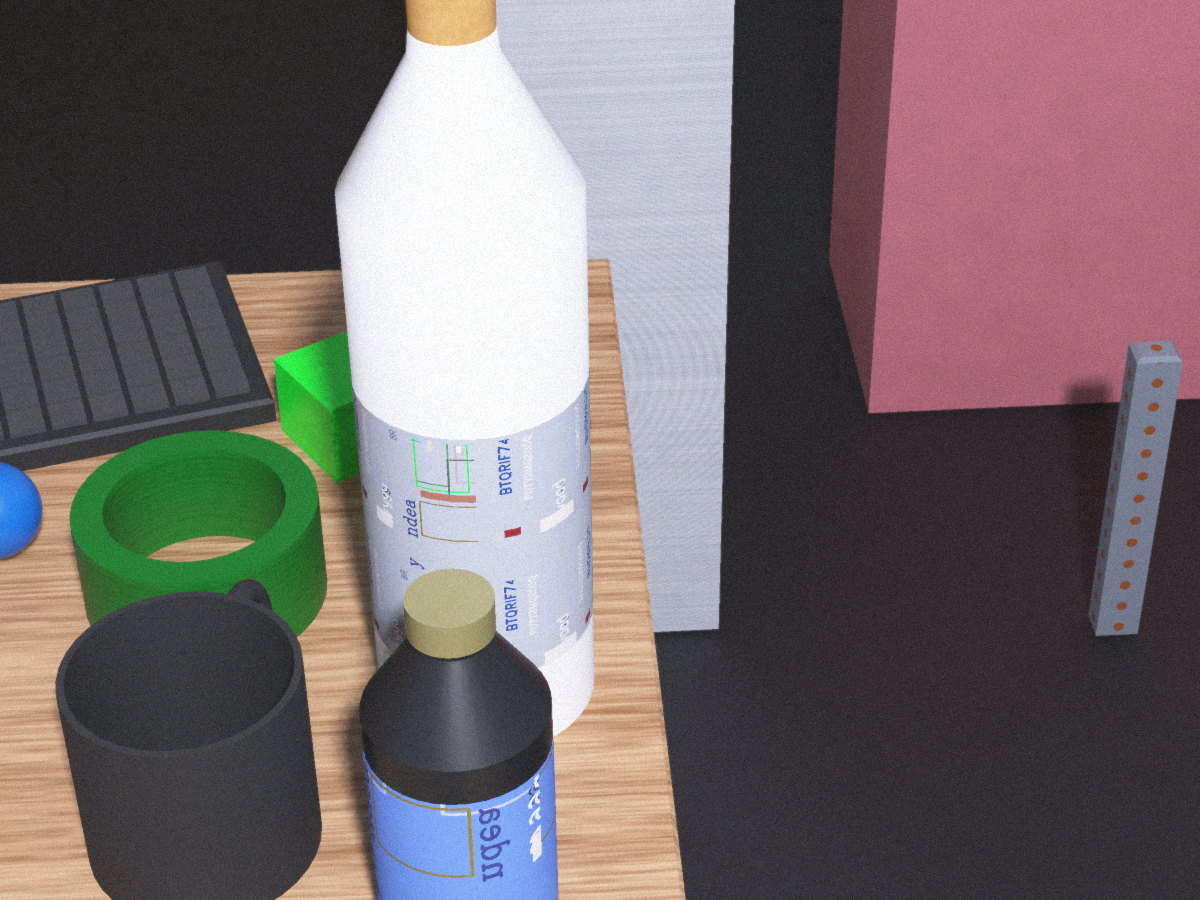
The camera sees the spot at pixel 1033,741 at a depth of two hundred twenty-one centimetres.
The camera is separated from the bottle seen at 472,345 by eighty-two centimetres.
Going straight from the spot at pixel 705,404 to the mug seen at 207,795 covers one hundred thirty-seven centimetres.
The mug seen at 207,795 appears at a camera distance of eighty-three centimetres.
